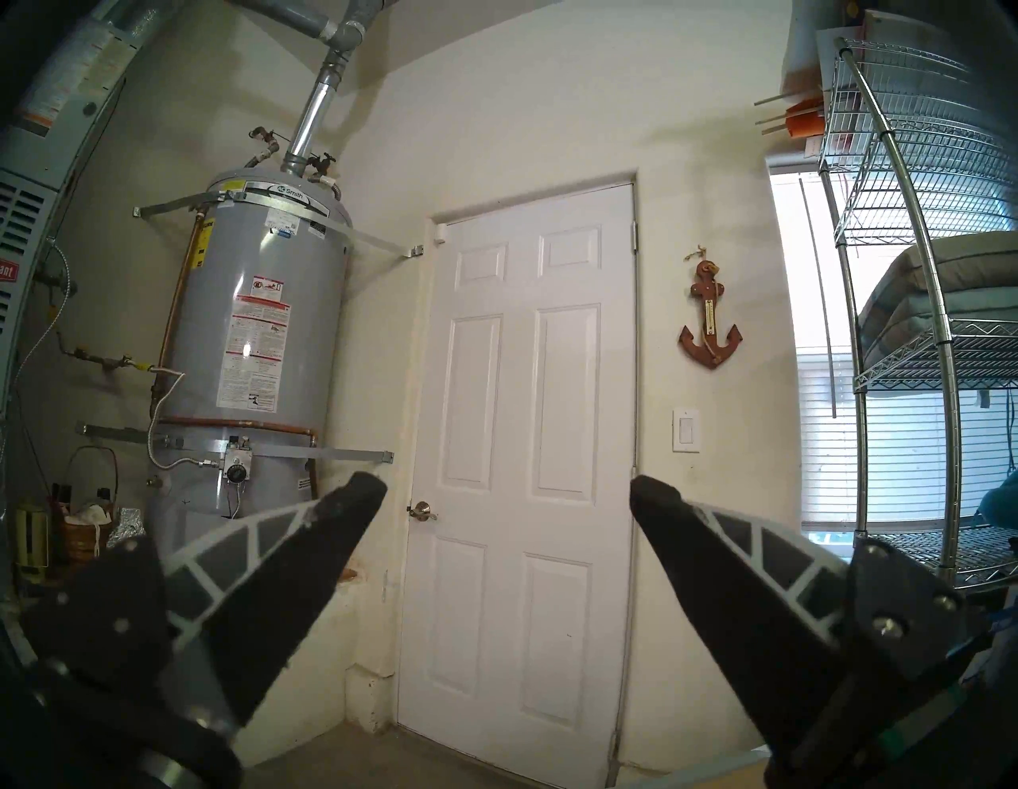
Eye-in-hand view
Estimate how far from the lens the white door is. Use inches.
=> 47.2 inches
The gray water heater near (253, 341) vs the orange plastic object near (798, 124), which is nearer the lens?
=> the orange plastic object
